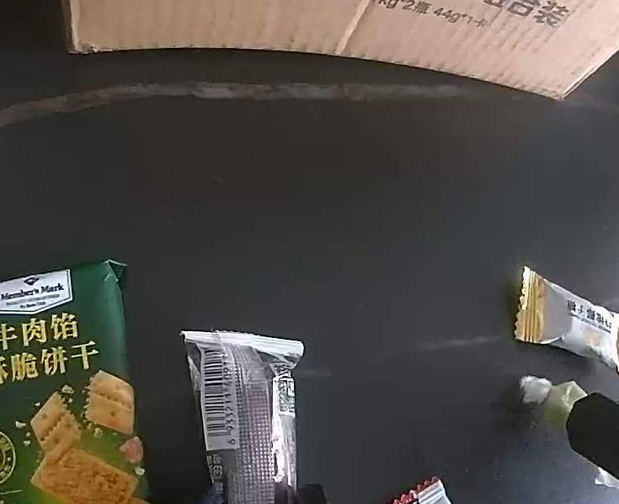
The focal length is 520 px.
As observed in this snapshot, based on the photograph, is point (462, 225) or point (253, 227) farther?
point (462, 225)

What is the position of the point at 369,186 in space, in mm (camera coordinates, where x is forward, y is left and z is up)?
(177, -21, 23)

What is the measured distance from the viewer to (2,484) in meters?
0.095

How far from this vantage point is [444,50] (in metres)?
0.204

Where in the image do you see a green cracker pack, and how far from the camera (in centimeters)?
(50, 426), 10.4 centimeters

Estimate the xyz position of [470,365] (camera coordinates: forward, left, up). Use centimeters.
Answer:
(15.8, -5.2, -3.4)

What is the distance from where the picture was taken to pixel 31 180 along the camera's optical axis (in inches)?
5.63

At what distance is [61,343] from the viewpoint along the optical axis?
113 mm

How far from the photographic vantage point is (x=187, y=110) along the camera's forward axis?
17.1 centimetres

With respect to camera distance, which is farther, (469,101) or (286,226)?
(469,101)

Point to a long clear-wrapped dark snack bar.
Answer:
(248, 435)

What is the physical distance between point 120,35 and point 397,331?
0.138m

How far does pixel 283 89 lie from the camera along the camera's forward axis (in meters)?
0.187

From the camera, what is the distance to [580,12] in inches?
7.09

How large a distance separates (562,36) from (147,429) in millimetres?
223

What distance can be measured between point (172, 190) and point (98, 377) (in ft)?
0.211

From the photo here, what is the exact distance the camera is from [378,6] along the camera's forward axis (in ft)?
0.580

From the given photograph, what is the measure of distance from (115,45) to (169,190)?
65 millimetres

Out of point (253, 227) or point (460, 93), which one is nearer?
point (253, 227)
